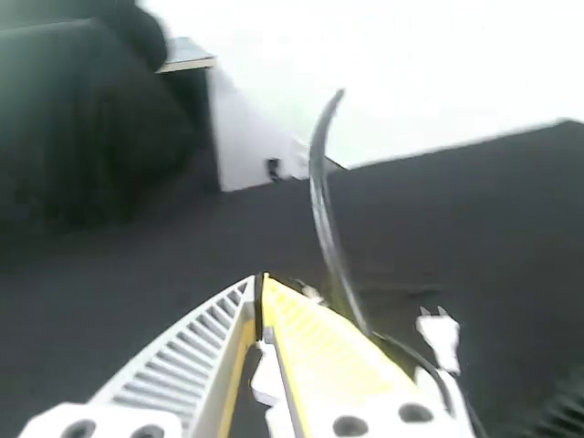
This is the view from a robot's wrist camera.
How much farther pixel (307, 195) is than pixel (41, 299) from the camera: one hundred forty-seven millimetres.
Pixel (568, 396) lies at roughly two hundred sixty-one millimetres from the camera.
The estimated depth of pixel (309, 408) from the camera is seventy-seven millimetres.
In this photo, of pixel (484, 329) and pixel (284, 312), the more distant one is pixel (484, 329).
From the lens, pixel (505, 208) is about four hundred sixty-four millimetres away.
